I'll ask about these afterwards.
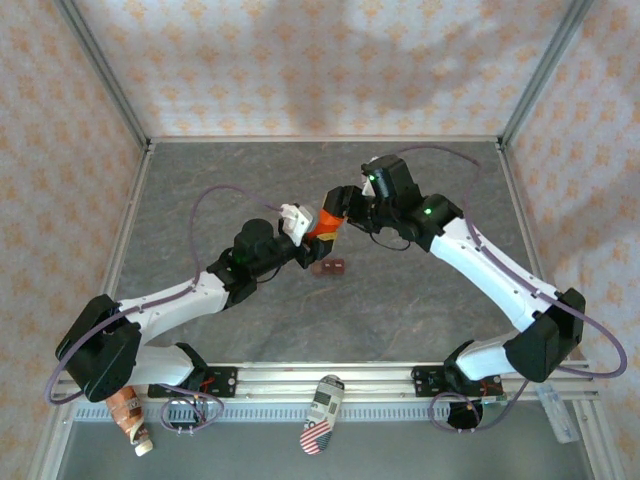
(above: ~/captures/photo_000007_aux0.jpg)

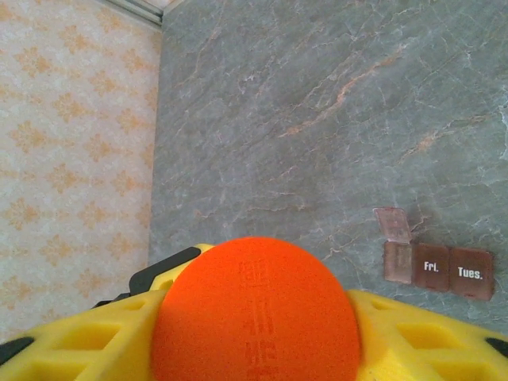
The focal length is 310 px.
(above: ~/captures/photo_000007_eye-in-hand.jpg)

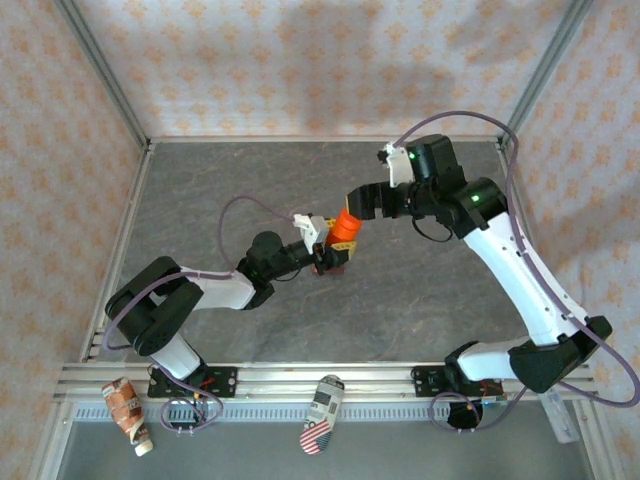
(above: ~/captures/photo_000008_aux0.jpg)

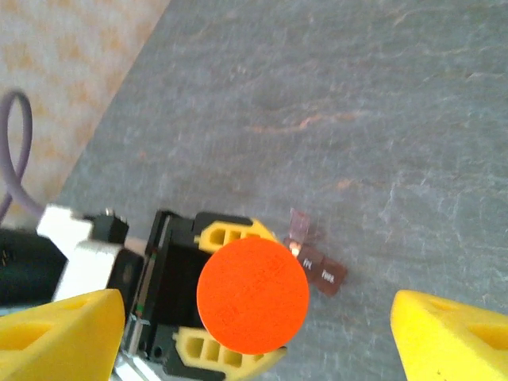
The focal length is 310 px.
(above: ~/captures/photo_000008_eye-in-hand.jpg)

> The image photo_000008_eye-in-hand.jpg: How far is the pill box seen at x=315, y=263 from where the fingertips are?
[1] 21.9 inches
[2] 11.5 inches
2
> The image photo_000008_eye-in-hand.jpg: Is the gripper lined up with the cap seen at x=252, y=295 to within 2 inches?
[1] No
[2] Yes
2
